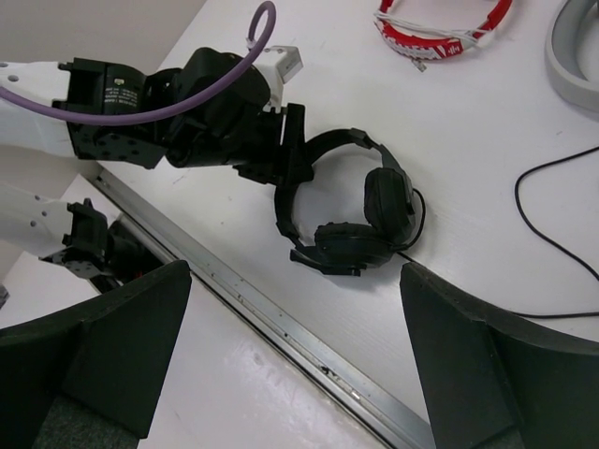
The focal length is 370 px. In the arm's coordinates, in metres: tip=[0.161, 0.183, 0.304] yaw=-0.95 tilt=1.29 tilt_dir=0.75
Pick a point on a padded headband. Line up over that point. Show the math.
Padded headband: at (566, 77)
Going straight down, the gripper lands at: (420, 334)
Gap right in the picture ≈ 0.186 m
Gap up in the picture ≈ 0.246 m
Picture right, in the arm's axes = (cos(yaw), sin(yaw)) = (cos(-0.95), sin(-0.95)) = (0.582, -0.813)
Picture up, in the arm's axes = (-sin(yaw), cos(yaw)) = (0.813, 0.582)
Move = gap right × picture right + gap up × picture up = 0.186 × (0.582, -0.813) + 0.246 × (0.813, 0.582) = (0.308, -0.008) m
New position = tip + move = (0.161, 0.183) + (0.308, -0.008) = (0.469, 0.175) m
Length of the move = √(0.308² + (-0.008)²) = 0.308 m
Lined up before moving (within 0.02 m)? 0.308 ≥ 0.02, so no
